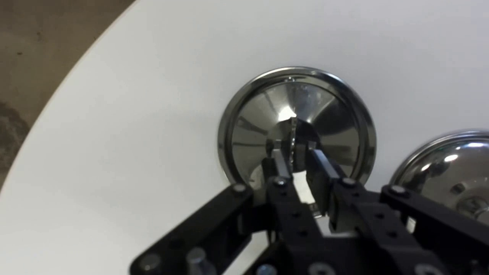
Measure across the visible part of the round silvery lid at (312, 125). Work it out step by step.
Actual size: about 9.8 cm
Edge pixels: (218, 130), (372, 123)
Apparent size = sqrt((372 - 218)^2 + (130 - 123)^2) = 154 px
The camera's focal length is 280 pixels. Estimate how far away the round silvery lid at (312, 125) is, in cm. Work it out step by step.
Depth = focal length * actual size / apparent size = 280 * 9.8 / 154 = 17.8 cm
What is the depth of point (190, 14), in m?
0.188
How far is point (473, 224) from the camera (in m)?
0.101
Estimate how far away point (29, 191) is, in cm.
23.4
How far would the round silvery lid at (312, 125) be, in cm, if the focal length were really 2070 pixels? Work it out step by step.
Depth = focal length * actual size / apparent size = 2070 * 9.8 / 154 = 131.7 cm
